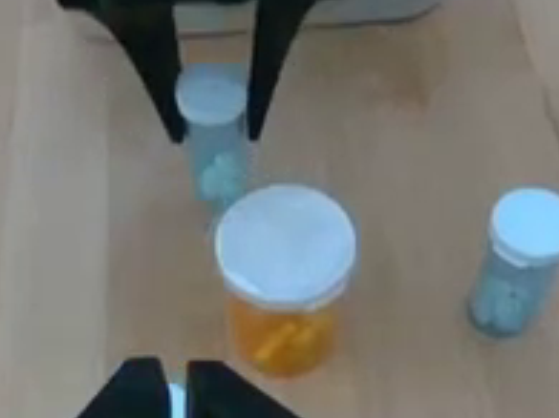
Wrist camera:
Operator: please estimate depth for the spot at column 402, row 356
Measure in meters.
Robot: around 0.357 m
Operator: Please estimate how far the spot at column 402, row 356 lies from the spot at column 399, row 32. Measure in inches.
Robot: around 6.5 in
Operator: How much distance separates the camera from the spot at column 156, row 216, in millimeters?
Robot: around 393 mm
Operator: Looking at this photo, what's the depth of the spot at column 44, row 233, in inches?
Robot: around 15.3 in
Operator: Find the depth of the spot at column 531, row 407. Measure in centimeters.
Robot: around 34.7 cm
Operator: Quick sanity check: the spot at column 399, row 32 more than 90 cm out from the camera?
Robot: no
